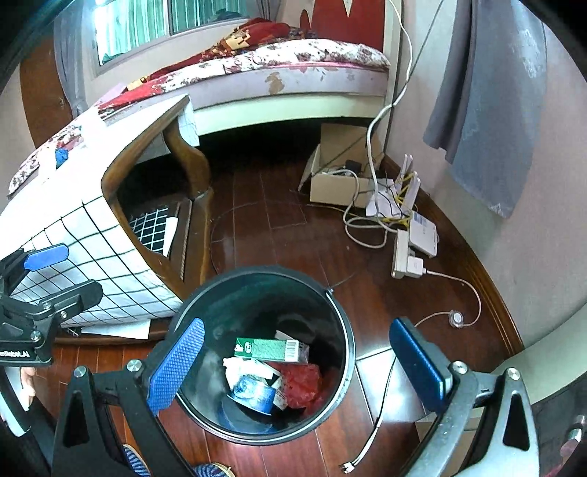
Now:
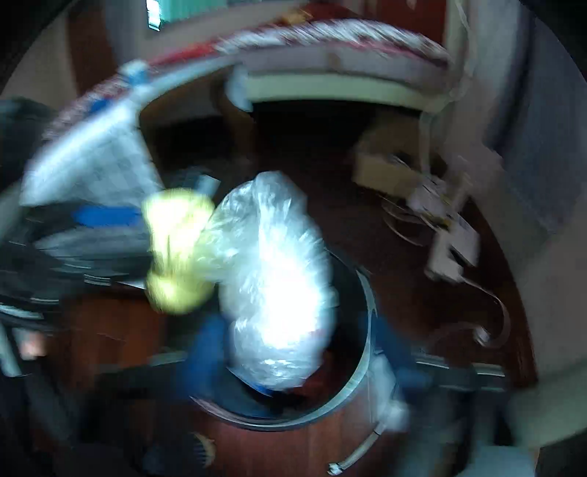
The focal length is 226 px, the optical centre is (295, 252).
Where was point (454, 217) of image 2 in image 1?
[409, 214]
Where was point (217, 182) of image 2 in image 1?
[181, 221]
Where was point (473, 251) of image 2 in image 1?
[432, 242]
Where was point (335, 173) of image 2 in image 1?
[289, 193]
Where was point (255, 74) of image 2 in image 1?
[202, 107]
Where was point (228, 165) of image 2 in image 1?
[189, 203]
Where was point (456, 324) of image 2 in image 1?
[429, 313]
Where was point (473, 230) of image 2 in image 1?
[429, 222]
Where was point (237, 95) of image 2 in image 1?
[189, 133]
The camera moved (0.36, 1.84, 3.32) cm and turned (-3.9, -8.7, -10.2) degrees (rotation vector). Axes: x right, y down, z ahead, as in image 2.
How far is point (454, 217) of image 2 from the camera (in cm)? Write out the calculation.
Same point in image 1: (409, 214)
Lens distortion: too large to triangulate
Depth by eye ≈ 56.0 cm
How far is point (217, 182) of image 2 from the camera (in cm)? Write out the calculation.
Same point in image 1: (181, 221)
Lens distortion: too large to triangulate
Depth by eye ≈ 63.4 cm
